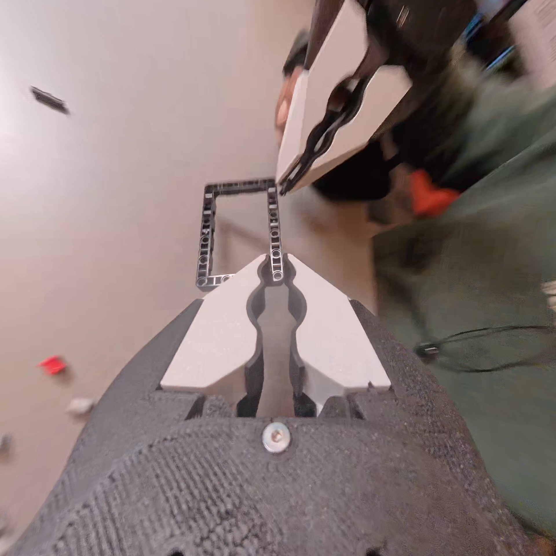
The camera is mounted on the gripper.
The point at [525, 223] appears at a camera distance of 245 mm.
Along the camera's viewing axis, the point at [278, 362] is 202 mm out.
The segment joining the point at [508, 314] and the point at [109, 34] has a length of 438 mm.
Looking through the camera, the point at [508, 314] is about 234 mm away.
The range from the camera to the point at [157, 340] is 78 mm.
